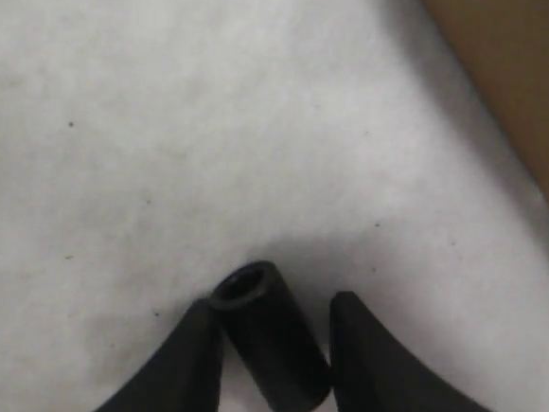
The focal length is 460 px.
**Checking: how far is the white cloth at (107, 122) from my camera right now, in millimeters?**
The white cloth at (107, 122) sits about 95 mm away.

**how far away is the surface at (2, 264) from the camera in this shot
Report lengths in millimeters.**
Roughly 107 mm from the viewpoint.

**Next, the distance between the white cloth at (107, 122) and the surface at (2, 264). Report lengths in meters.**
That's roughly 0.043 m.

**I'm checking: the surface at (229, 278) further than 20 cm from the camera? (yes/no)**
no

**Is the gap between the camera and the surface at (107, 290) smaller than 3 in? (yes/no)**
no

